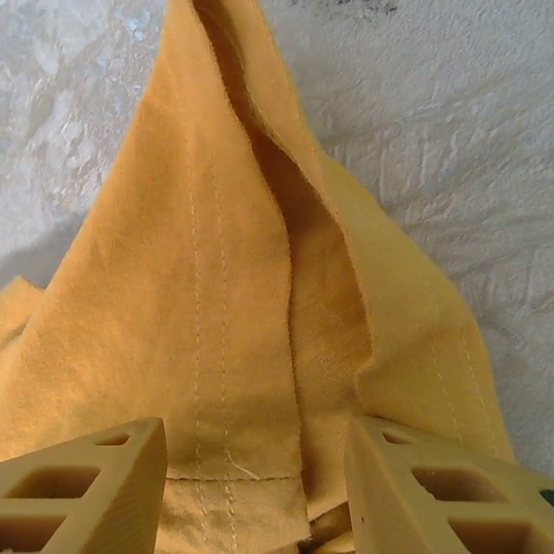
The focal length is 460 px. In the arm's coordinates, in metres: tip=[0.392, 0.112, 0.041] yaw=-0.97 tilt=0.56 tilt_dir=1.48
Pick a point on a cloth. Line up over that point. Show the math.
Cloth: at (237, 297)
Where the gripper would land: (258, 436)
Offset right in the image ≈ -0.006 m
Offset up in the image ≈ 0.028 m
Image right, in the arm's axes = (cos(yaw), sin(yaw)) = (cos(-0.97), sin(-0.97)) = (0.565, -0.825)
Image up, in the arm's axes = (-sin(yaw), cos(yaw)) = (0.825, 0.565)
Move = offset right × image right + offset up × image up = -0.006 × (0.565, -0.825) + 0.028 × (0.825, 0.565) = (0.020, 0.021) m
Goal = tip + move = (0.392, 0.112) + (0.020, 0.021) = (0.412, 0.133) m
Length of the move = √(0.020² + 0.021²) = 0.029 m
Lined up before moving (within 0.02 m)? 0.029 ≥ 0.02, so no
